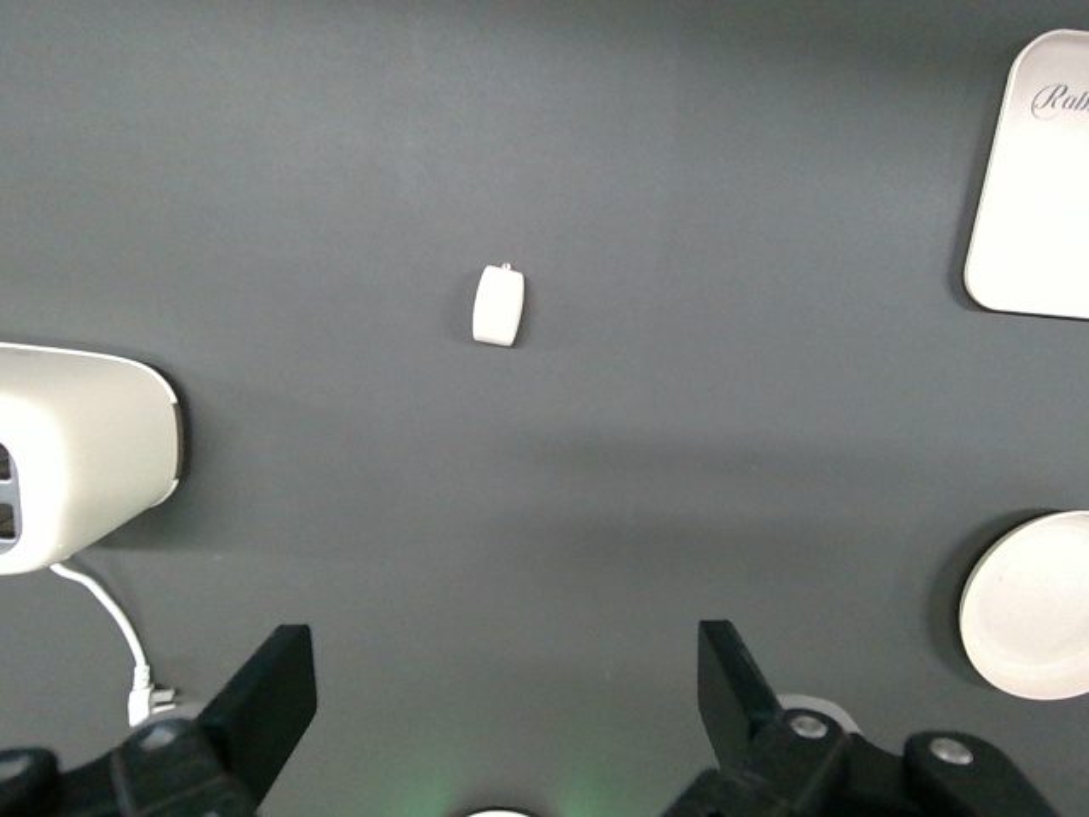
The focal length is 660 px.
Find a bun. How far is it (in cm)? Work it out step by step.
Pixel: (499, 310)
Edge pixels: (490, 345), (507, 263)
Size in the image = √((507 − 490)² + (345 − 263)²) = 84 px
Physical size ≈ 7.0 cm
Depth = focal length × physical size ÷ size in the image = 660 × 7.0 ÷ 84 = 55.0 cm
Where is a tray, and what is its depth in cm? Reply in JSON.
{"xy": [1038, 188], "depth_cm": 55.1}
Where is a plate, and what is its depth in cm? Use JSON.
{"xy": [1038, 605], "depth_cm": 64.2}
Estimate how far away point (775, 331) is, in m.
0.579
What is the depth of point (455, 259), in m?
0.559
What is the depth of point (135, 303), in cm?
55.9
